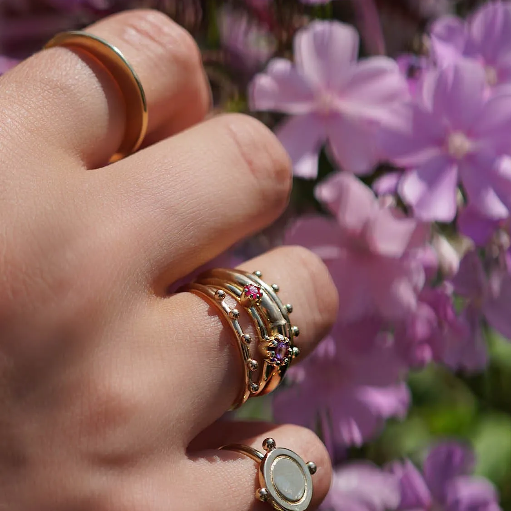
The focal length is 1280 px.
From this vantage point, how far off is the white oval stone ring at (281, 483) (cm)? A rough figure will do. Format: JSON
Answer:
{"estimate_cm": 18}
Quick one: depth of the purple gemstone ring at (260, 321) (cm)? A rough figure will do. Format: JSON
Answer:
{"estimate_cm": 18}
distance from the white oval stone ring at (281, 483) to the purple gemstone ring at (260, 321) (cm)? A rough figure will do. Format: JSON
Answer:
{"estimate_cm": 2}
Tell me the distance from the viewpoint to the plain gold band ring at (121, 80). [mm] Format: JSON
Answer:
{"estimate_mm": 189}
